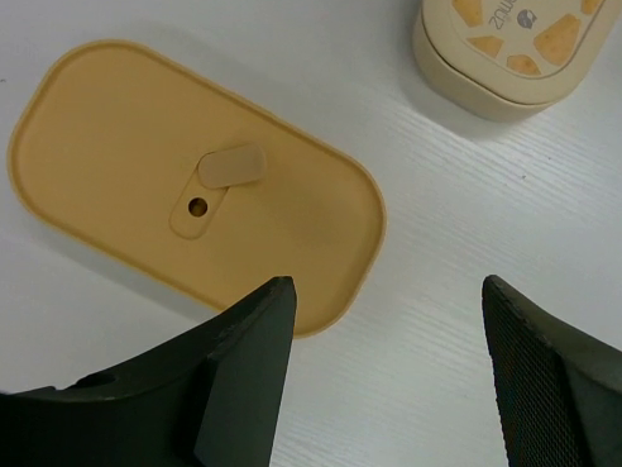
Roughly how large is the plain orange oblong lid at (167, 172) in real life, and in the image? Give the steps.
Actual size ≈ 18.8 cm
Opposite edges: (31, 100), (366, 278)
Size in the image = √((366 − 31)² + (278 − 100)²) = 379 px
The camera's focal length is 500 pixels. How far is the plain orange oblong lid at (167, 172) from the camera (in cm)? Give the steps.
Distance from the camera = focal length × actual size / size in the image = 500 × 18.8 / 379 = 24.8 cm
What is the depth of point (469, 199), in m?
0.313
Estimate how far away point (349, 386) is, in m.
0.299
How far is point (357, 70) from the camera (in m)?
0.310
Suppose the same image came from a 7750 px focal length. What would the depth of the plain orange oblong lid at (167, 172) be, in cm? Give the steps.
Distance from the camera = focal length × actual size / size in the image = 7750 × 18.8 / 379 = 384.4 cm
